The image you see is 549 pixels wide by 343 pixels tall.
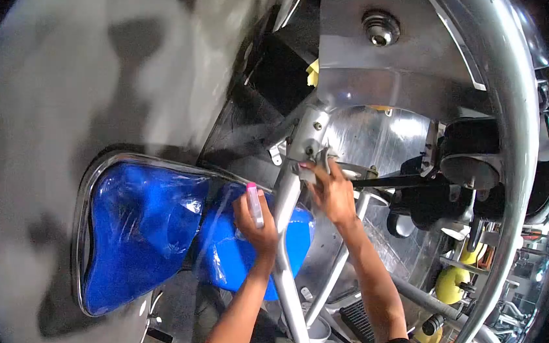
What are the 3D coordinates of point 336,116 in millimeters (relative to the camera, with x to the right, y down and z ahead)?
(396, -355, 1199)

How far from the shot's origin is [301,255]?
660mm

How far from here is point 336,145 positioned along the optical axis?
3.984 feet

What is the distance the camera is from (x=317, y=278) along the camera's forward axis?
1132 millimetres

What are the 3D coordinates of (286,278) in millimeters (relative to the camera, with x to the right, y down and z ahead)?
(31, 254, 428)

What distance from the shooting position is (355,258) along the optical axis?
1.103 feet

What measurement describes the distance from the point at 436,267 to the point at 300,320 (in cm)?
222.4

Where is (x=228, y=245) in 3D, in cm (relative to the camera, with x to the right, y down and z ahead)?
(-14.9, 24.0, 60.4)

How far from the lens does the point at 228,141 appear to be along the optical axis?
1032 millimetres

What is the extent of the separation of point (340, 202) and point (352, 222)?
0.046 meters

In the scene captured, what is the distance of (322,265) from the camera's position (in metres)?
1.150

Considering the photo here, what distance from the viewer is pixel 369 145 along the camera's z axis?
4.205 ft

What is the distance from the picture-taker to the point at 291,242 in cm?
64.2

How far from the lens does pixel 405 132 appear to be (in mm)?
1358

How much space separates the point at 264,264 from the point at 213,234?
1.044ft
